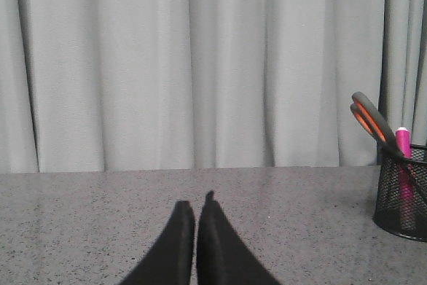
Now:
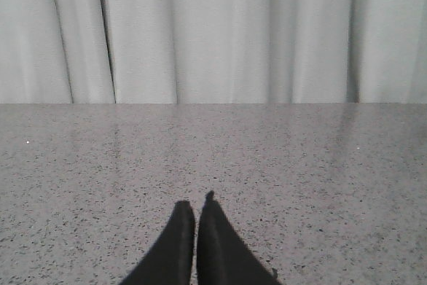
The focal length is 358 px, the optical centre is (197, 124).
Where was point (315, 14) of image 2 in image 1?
[231, 89]
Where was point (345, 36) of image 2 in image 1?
[259, 107]
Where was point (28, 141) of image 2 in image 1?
out of view
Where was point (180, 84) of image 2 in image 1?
[108, 151]
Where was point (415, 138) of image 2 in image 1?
[318, 204]
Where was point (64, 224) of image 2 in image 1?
out of view
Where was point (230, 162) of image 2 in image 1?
[150, 239]
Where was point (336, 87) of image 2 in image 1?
[254, 152]
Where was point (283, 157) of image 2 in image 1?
hidden
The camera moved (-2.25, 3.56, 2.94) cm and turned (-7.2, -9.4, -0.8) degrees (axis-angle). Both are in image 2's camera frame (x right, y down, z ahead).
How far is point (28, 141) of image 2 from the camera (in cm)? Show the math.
In image 1: out of view, so can't triangulate
Depth ≈ 46.4 cm
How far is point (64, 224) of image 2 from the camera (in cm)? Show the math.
In image 1: out of view, so can't triangulate
Depth ≈ 29.3 cm
